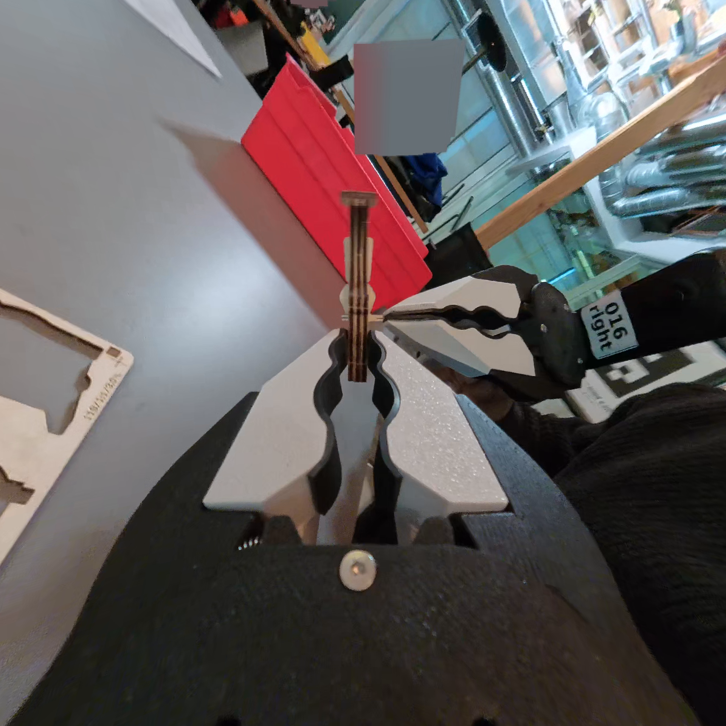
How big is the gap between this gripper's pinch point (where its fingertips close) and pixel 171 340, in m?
0.100

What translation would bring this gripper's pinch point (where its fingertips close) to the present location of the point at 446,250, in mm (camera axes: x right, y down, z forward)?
(678, -894, 2315)

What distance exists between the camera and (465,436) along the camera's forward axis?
0.261 ft

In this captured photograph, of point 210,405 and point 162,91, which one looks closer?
point 210,405

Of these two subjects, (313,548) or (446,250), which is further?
(446,250)

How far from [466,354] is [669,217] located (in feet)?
15.100

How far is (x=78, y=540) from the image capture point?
3.78 inches

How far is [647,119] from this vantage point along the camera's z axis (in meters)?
2.116

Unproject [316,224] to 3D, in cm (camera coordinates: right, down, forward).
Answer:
(-6.0, -17.9, 39.4)

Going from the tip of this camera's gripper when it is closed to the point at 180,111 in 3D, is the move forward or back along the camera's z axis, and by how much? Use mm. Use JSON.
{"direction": "forward", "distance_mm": 136}

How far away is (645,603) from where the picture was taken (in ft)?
0.516

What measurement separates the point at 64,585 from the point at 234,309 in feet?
0.518

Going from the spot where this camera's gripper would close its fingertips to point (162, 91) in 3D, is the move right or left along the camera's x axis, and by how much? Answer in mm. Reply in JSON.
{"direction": "left", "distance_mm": 186}

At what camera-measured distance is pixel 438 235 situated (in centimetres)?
378.6

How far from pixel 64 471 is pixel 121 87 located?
11.57 inches

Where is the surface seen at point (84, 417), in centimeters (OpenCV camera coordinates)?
(-10.1, 2.0, 11.0)

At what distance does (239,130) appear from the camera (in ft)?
1.280

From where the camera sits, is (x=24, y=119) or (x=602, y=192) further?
(x=602, y=192)

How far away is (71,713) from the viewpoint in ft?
0.123

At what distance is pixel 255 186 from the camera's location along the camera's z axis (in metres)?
0.343

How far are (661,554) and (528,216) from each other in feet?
9.582

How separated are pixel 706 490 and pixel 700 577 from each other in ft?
0.187

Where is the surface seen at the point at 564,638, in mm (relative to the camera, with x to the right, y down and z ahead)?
(28, 39, 43)

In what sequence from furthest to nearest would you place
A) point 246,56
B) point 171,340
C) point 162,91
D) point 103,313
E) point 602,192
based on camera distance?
point 602,192, point 246,56, point 162,91, point 171,340, point 103,313

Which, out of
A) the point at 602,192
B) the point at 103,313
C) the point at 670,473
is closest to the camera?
the point at 103,313

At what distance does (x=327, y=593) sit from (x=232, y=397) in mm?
143

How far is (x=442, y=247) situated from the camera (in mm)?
2463
